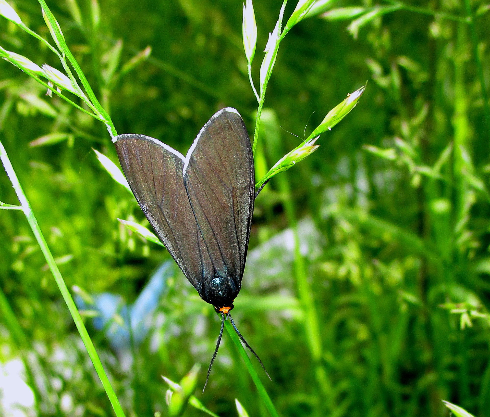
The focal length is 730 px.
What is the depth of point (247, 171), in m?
0.084
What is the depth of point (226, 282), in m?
0.087
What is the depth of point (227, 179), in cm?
8.6
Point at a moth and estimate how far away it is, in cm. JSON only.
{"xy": [200, 205], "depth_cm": 8.7}
